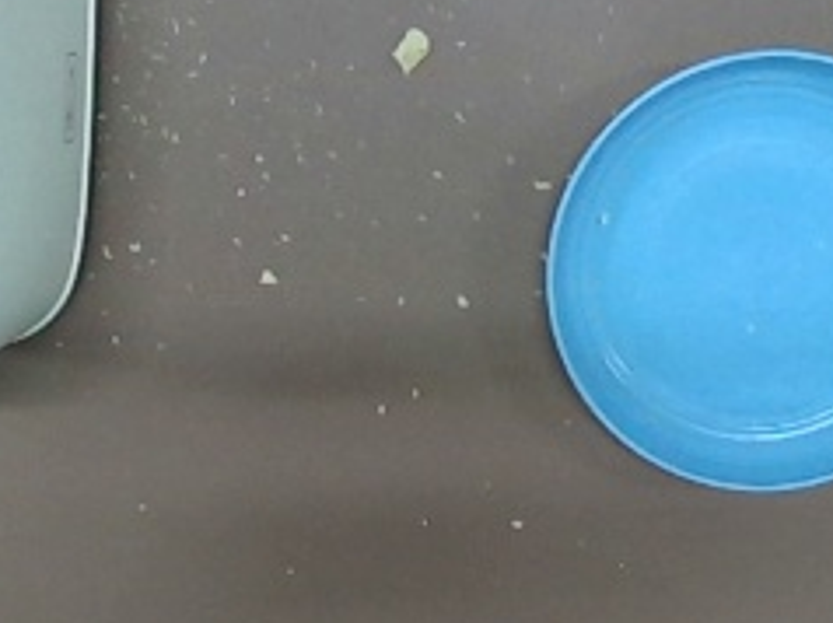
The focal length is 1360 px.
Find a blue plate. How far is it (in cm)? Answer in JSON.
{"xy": [768, 250], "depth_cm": 61.8}
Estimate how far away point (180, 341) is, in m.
0.62
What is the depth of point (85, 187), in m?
0.59
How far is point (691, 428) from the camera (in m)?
0.63
